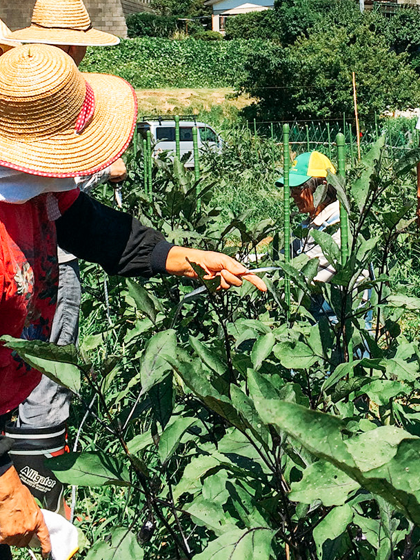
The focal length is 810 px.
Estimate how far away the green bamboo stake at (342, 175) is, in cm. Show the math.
Opposite edges: (340, 133), (345, 256)
Actual size ~ 32.6 cm
Size in pixels = sqrt((345 - 340)**2 + (256 - 133)**2) = 123 px
Depth = focal length * actual size / size in pixels = 810 * 32.6 / 123 = 214.7 cm
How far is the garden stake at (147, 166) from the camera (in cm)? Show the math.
Opposite edges: (146, 134), (148, 200)
Actual size ~ 36.1 cm
Size in pixels = sqrt((148 - 146)**2 + (200 - 134)**2) = 66 px
Depth = focal length * actual size / size in pixels = 810 * 36.1 / 66 = 443.0 cm
